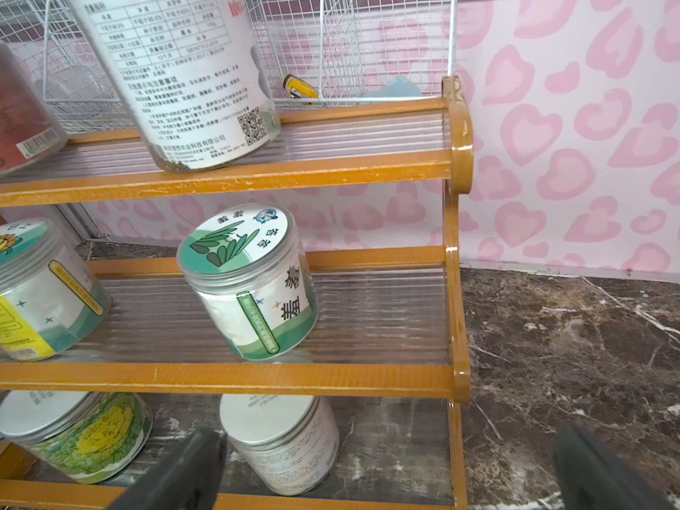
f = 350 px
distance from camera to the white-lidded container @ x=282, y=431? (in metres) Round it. Around 0.27 metres.
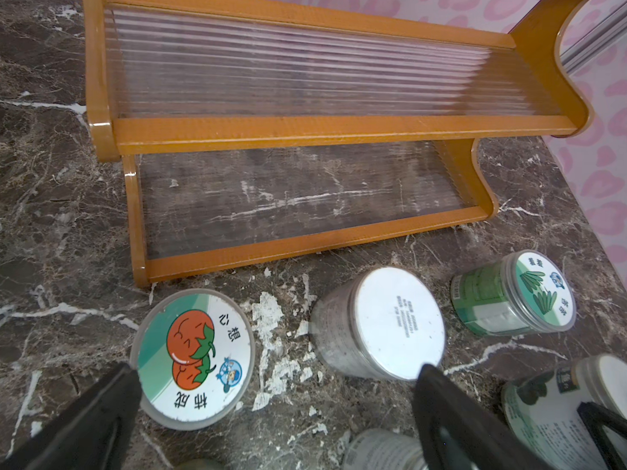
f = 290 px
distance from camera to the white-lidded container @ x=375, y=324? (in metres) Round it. Around 0.23 metres.
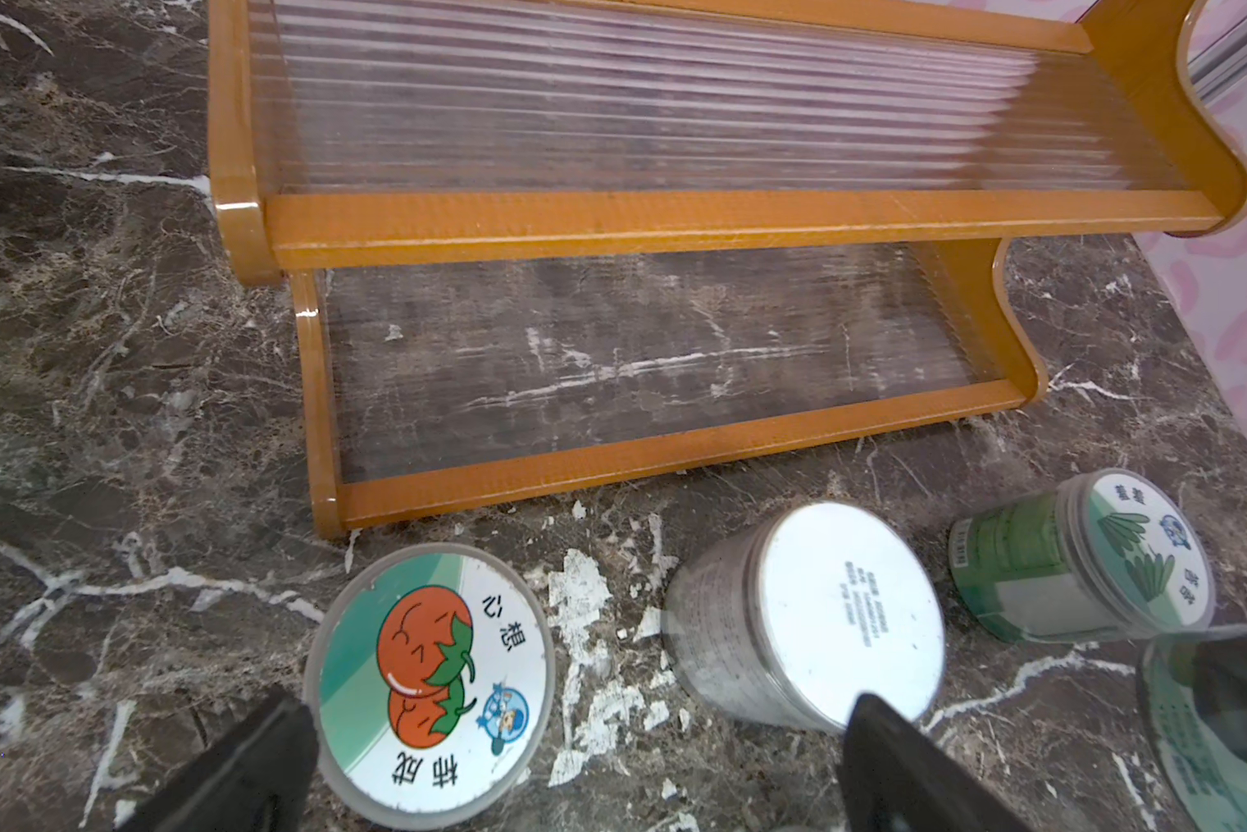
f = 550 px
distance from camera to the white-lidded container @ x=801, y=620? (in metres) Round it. Around 0.21 metres.
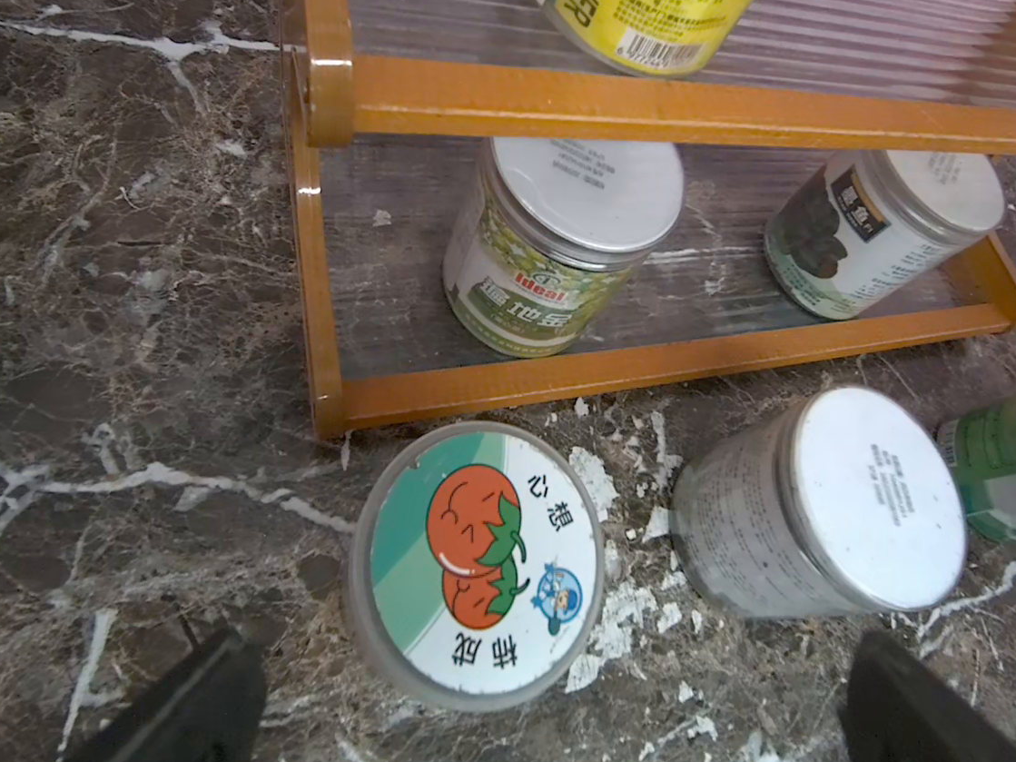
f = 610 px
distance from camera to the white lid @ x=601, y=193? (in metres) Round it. Around 0.24 metres.
